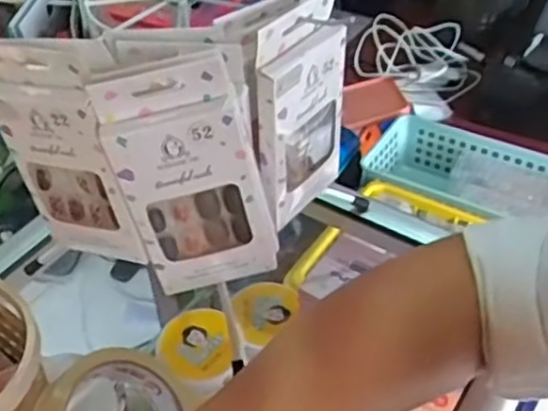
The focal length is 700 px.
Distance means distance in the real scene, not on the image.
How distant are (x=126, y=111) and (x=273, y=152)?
0.318 ft

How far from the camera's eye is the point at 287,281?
0.752 metres

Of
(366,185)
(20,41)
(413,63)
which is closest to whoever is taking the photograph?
(20,41)

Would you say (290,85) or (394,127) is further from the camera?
(394,127)

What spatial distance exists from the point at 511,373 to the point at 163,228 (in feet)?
0.687

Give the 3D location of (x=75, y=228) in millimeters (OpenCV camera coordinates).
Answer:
(-122, 14, 429)

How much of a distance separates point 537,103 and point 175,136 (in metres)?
0.800

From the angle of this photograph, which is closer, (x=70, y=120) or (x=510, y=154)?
(x=70, y=120)

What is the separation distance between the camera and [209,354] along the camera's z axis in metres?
0.656

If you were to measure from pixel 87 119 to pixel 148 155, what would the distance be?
37mm

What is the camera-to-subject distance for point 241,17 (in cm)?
38.4

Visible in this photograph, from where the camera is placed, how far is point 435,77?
1111 millimetres

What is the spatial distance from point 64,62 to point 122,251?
130mm

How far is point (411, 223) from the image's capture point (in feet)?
1.902

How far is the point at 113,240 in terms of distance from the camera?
0.426 metres

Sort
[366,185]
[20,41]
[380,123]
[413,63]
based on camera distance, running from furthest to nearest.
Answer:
[413,63]
[380,123]
[366,185]
[20,41]

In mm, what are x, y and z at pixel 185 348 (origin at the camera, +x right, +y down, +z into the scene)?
(-83, 134, 661)

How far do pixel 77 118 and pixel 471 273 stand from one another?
23.5cm

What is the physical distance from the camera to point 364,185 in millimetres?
883

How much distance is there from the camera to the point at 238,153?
361 millimetres

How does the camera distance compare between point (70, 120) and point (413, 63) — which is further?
point (413, 63)

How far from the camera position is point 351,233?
59.9cm

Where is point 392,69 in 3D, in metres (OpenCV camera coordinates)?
(0.195, -0.224, 1.152)
